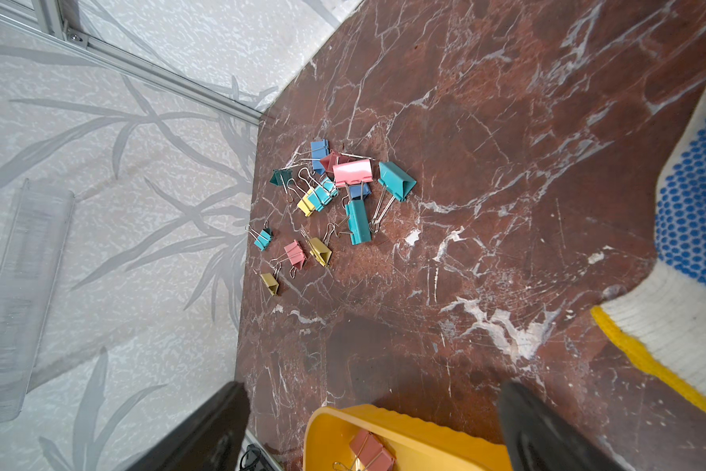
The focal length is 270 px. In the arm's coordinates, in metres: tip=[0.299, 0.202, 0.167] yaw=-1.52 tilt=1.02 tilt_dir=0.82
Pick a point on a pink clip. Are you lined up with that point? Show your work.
Pink clip: pixel (371, 452)
Spot straight below the gripper: (533, 343)
Offset right in the picture ≈ -0.159 m
Offset up in the picture ≈ -0.118 m
Picture right, in the arm's axes = (cos(yaw), sin(yaw)) = (cos(-1.52), sin(-1.52)) = (0.051, -0.999)
Picture up, in the arm's axes = (-sin(yaw), cos(yaw)) = (0.999, 0.051)
Move = offset right × picture right + offset up × picture up = -0.159 × (0.051, -0.999) + (-0.118) × (0.999, 0.051) = (-0.126, 0.153) m
Goal = tip + move = (0.299, 0.202) + (-0.126, 0.153) = (0.173, 0.355) m
Length of the move = √((-0.126)² + 0.153²) = 0.198 m
Lined up (within 0.02 m)? 0.198 ≥ 0.02, so no
